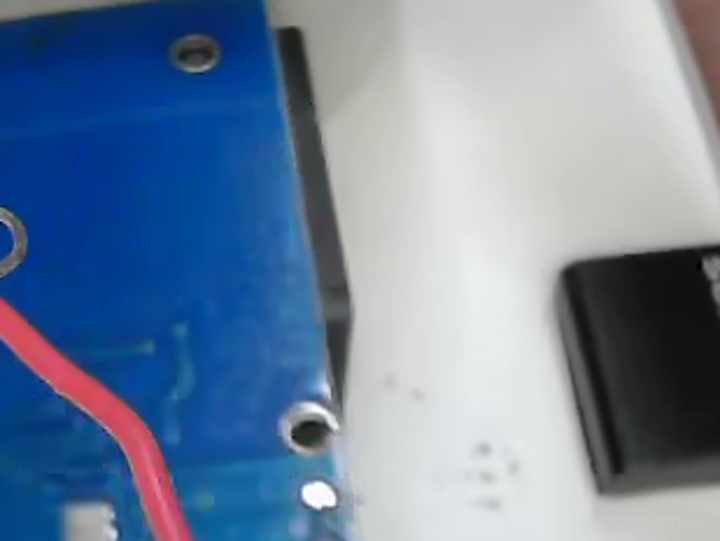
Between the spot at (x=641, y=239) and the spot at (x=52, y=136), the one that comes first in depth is the spot at (x=52, y=136).
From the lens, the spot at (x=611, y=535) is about 334 millimeters away.
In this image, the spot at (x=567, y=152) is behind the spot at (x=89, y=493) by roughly 143 millimeters.
